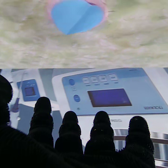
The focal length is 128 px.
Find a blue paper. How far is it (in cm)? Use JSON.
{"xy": [77, 16], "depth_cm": 19.3}
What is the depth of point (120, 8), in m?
0.17
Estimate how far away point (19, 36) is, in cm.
27.1
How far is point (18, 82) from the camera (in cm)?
59.0
